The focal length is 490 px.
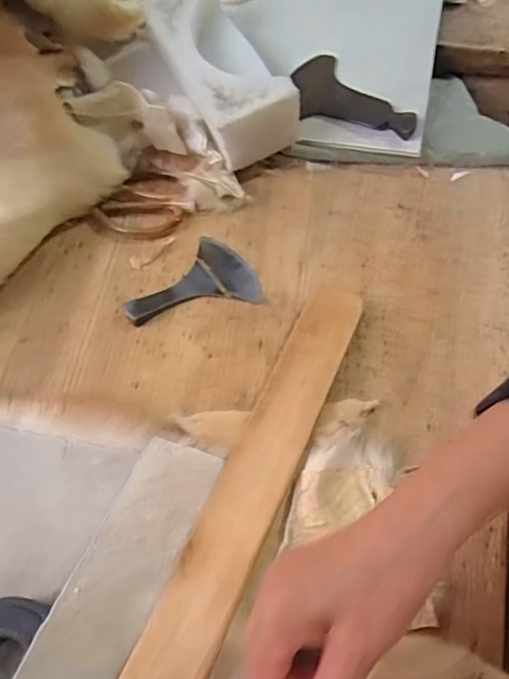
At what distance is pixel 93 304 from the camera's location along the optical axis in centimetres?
49.9

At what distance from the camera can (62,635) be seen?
29.9cm

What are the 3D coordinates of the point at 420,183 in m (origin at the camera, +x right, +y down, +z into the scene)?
(0.187, -0.170, 0.565)

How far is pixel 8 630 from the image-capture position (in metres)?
0.307

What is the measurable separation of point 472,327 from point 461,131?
27.1cm

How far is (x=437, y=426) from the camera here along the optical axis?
0.393 meters

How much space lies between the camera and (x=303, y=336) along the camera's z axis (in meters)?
0.435

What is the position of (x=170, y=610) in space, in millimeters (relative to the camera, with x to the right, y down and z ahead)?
(-56, 181, 312)

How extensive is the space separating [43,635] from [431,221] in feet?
1.663

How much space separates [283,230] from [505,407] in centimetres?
34.2

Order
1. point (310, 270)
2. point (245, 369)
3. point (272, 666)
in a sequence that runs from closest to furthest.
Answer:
point (272, 666) < point (245, 369) < point (310, 270)

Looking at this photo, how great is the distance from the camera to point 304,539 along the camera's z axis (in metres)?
0.341

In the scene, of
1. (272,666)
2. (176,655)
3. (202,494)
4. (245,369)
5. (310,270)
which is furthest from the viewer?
(310,270)

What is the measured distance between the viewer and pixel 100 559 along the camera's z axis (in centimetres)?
33.3

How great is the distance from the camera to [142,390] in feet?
1.431

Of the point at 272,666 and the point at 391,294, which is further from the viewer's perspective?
the point at 391,294

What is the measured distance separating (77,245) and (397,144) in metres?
0.364

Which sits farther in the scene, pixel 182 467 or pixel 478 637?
pixel 182 467

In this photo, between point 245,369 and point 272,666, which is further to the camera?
point 245,369

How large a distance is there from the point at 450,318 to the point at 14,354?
0.405 m

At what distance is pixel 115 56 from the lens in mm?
673

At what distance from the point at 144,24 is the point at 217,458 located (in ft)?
1.825

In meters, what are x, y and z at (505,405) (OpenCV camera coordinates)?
(0.132, 0.035, 0.248)
